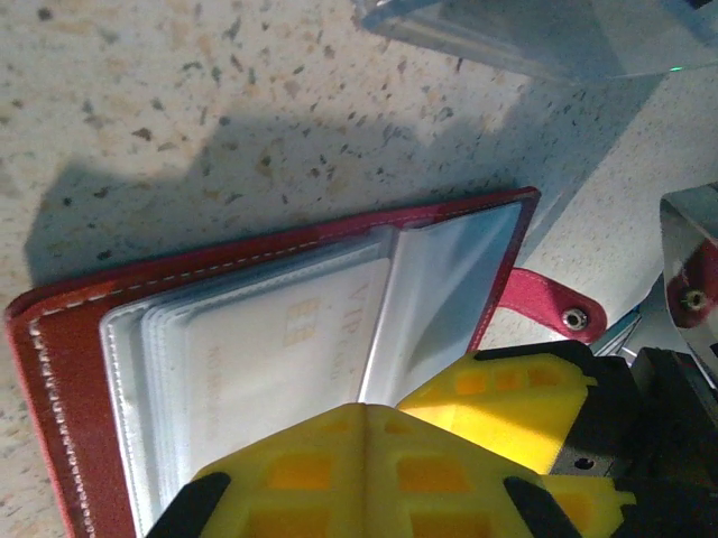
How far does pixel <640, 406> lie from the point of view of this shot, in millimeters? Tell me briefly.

The z-distance from the camera to pixel <640, 406> is 131 mm.

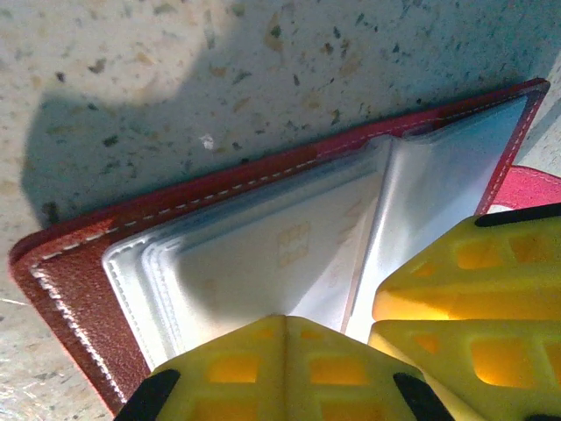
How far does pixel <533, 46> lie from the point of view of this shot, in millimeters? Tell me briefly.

The z-distance from the camera to pixel <533, 46> is 110 mm.

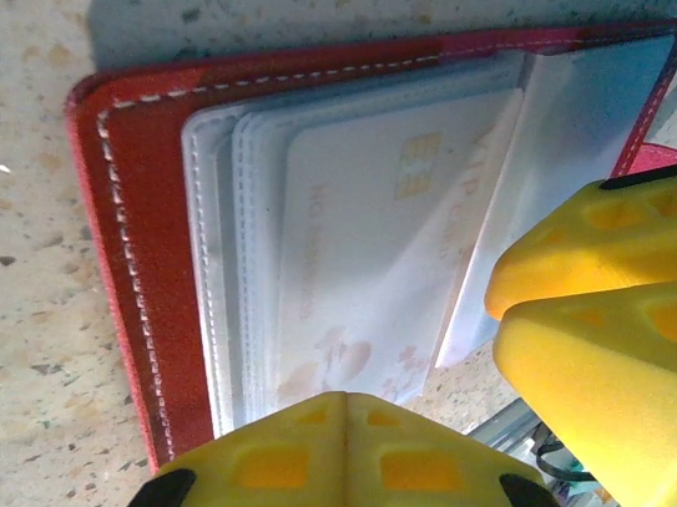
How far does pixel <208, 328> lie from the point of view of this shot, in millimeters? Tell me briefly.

The z-distance from the camera to pixel <208, 328> is 83 mm.

